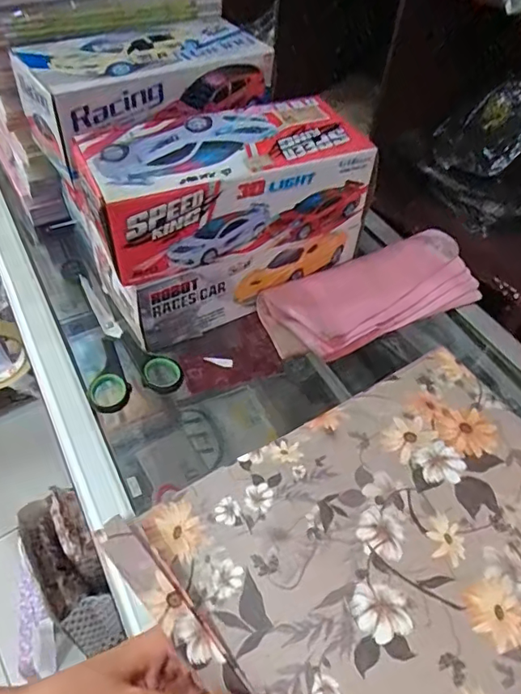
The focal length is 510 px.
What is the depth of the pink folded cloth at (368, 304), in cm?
47.2
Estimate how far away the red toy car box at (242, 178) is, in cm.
42.2
